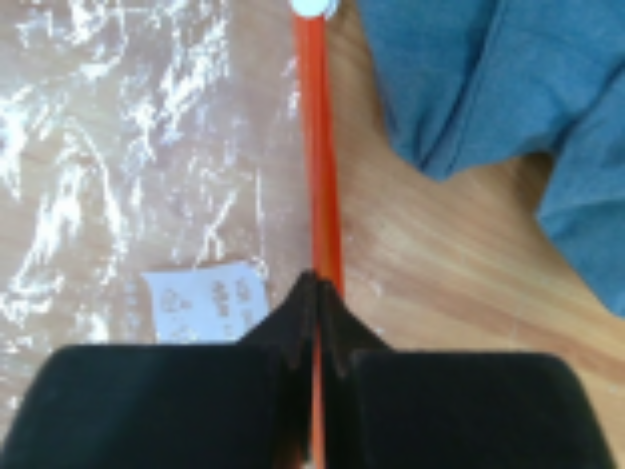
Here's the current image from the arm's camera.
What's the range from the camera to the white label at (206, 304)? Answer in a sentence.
I'd estimate 19 centimetres.
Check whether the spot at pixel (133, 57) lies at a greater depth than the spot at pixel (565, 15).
Yep
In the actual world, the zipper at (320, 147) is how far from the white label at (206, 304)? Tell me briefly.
Just about 10 centimetres.
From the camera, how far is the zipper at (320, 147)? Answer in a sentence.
That's 14 centimetres.
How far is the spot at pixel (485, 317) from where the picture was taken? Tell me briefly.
20 centimetres, roughly.
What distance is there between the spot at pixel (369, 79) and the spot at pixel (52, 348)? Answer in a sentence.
My estimate is 20 centimetres.
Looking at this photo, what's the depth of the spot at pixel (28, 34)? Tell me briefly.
Roughly 15 centimetres.
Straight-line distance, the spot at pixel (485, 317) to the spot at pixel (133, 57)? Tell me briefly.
About 20 centimetres.
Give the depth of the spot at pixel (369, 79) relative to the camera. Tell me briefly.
17 centimetres, roughly.
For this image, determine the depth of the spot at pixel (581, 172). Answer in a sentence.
The camera is 13 centimetres from the spot at pixel (581, 172).
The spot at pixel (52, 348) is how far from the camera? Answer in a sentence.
It's roughly 19 centimetres from the lens.
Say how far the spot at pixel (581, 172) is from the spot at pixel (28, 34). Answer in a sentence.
The distance is about 22 centimetres.
